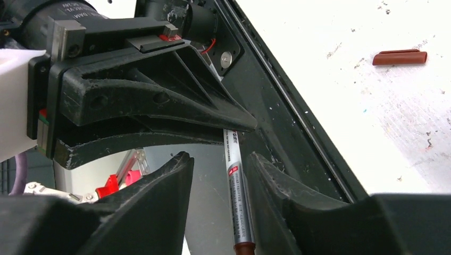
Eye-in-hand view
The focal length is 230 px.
The sideways correction needed to align the end effector with the marker is 0.5 inches to the right.
The camera sees the marker at a depth of 4.4 inches.
